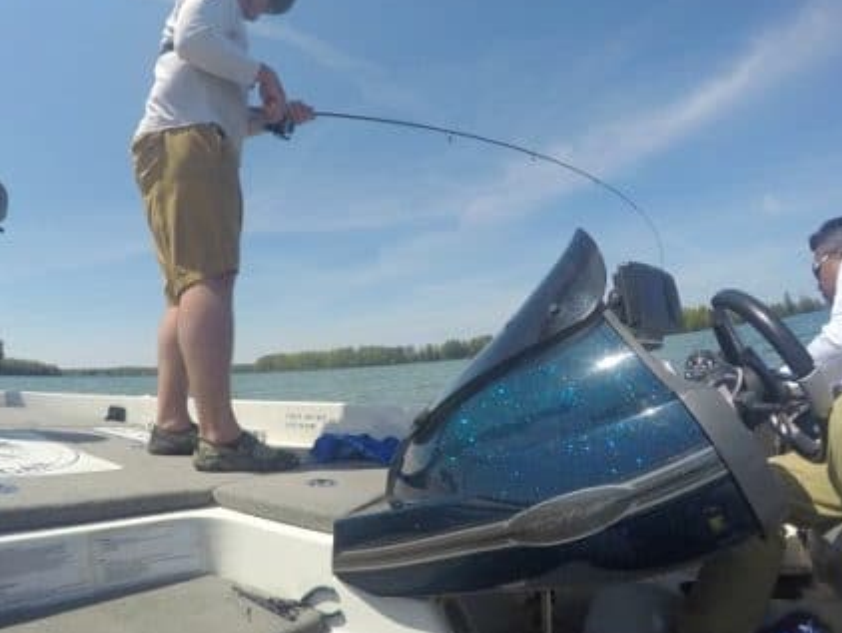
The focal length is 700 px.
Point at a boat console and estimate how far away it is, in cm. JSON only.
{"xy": [565, 454], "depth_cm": 136.5}
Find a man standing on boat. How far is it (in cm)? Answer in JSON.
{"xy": [208, 200], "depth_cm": 223.9}
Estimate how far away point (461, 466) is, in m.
1.456
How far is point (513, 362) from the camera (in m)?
1.489
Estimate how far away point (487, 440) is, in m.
1.444
